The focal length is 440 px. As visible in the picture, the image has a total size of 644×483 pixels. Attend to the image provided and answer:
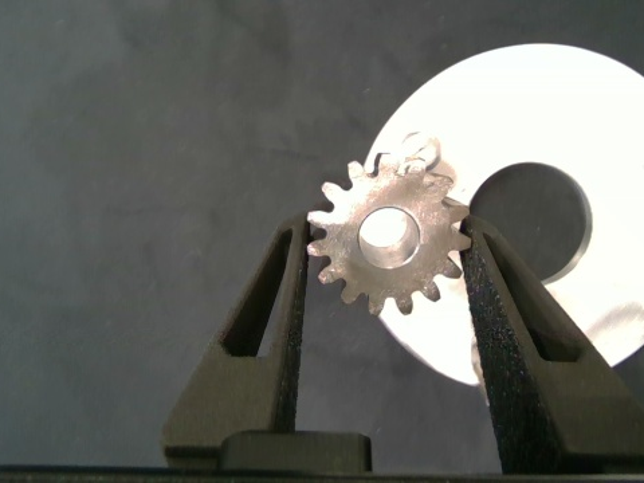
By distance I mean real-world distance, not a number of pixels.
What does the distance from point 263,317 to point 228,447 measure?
0.034m

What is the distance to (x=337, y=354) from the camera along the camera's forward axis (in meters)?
0.190

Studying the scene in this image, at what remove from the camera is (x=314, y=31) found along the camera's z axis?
172mm

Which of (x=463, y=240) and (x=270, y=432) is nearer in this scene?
(x=270, y=432)

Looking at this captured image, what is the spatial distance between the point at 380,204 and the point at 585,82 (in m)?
0.108

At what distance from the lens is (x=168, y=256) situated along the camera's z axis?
0.191 m

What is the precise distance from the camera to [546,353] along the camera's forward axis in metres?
0.083

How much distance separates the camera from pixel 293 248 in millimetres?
102

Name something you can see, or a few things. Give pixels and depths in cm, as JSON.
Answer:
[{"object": "white disc", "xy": [628, 201], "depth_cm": 16.0}]

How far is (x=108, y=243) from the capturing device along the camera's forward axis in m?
0.193

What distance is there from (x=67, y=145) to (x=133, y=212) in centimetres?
3.9

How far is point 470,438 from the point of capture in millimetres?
188

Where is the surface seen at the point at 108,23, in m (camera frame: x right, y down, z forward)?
(-0.086, -0.089, 0.180)

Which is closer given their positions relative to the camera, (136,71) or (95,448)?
(136,71)

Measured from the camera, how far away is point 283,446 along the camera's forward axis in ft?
0.202

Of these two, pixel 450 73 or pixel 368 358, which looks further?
pixel 368 358

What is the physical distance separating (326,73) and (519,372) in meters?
0.137

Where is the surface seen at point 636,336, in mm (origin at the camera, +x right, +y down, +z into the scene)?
(127, 38, 167)
